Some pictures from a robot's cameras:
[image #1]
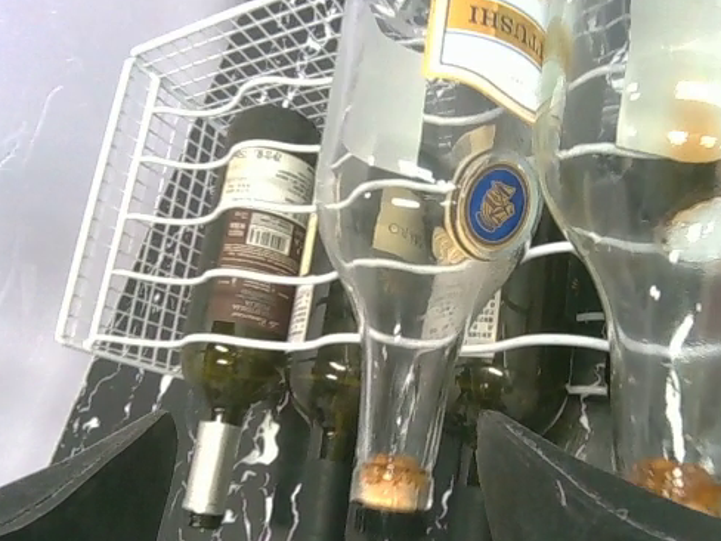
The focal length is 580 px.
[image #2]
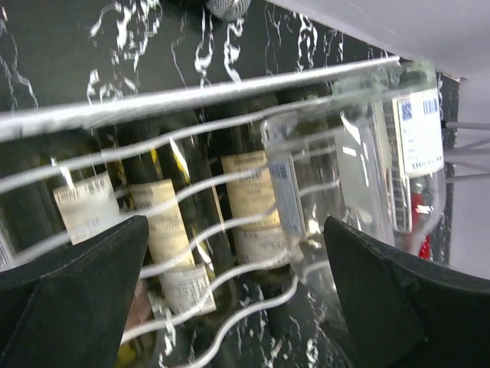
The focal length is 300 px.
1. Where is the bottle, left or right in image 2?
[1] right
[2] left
[2] left
